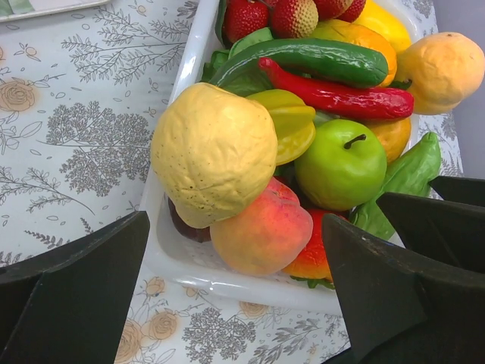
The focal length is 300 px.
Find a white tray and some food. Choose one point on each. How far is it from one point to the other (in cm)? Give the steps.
White tray: pixel (179, 259), depth ≈ 20.5 cm
Food: pixel (341, 171), depth ≈ 23.5 cm
Offset across the image ≈ 13.8 cm
Depth offset = 23.5 - 20.5 = 3.0 cm
Total distance = sqrt(offset across the image^2 + depth offset^2) = sqrt(13.8^2 + 3.0^2) = 14.1 cm
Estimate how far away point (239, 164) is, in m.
0.150
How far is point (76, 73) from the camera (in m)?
0.278
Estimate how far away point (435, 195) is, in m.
0.285
